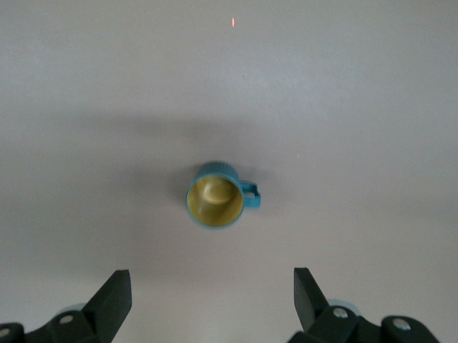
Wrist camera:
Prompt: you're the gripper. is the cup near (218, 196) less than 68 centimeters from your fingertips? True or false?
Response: True.

